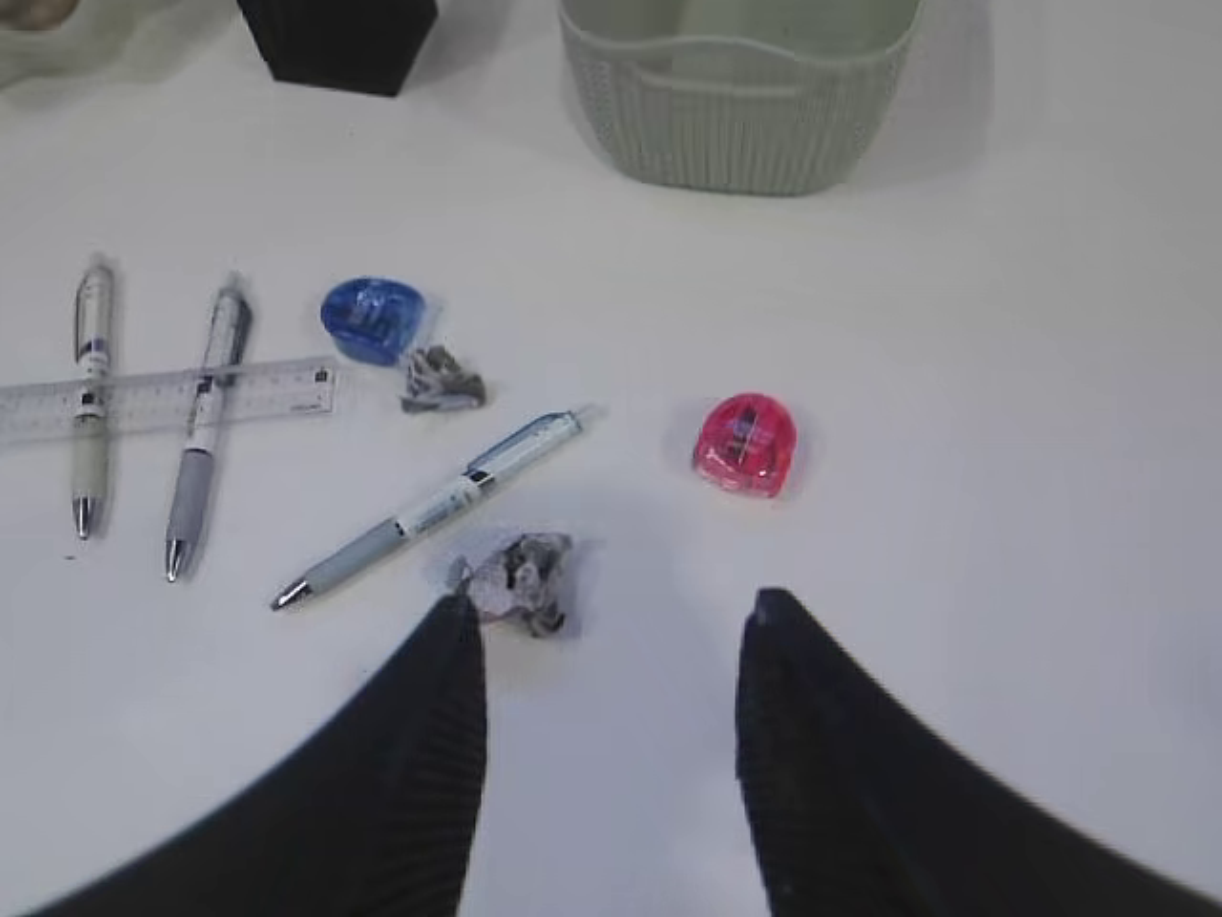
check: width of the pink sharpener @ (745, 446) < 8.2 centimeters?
yes
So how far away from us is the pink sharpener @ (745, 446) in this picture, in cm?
roughly 36.5 centimeters
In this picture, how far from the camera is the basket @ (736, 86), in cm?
roughly 37.8 centimeters
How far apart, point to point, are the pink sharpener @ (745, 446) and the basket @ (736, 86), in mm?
roughly 145 millimeters
